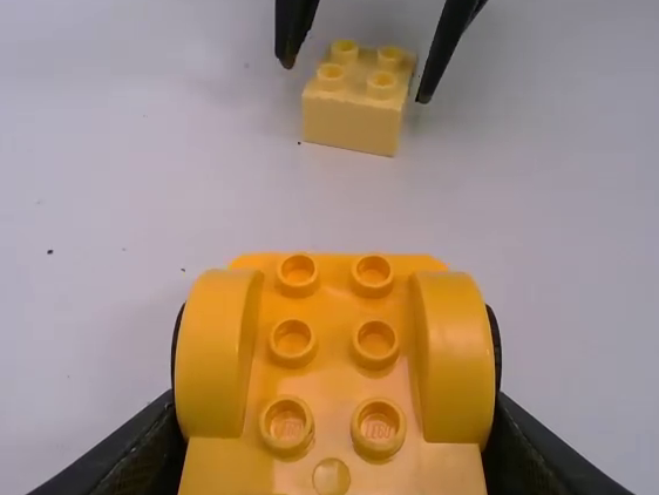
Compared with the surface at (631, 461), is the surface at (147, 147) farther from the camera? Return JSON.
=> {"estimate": true}
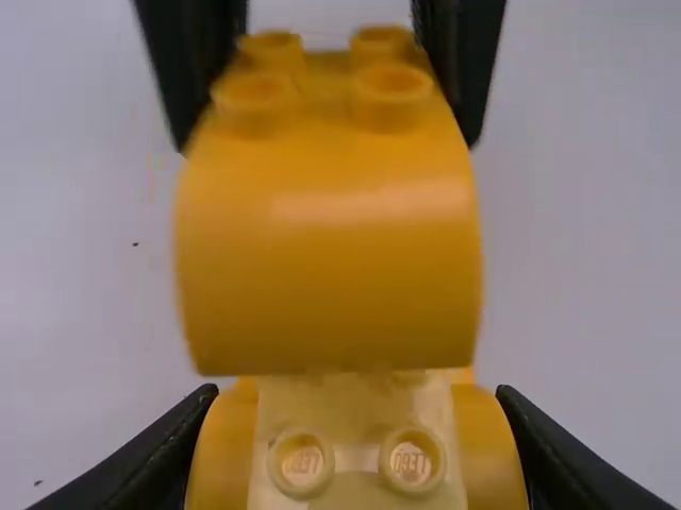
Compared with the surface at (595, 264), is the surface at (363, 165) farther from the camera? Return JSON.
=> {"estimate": false}
